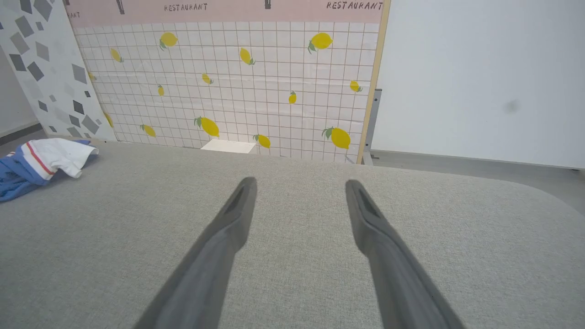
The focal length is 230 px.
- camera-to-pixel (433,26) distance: 75 cm
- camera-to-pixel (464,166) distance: 96 cm
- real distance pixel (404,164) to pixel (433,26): 54 cm
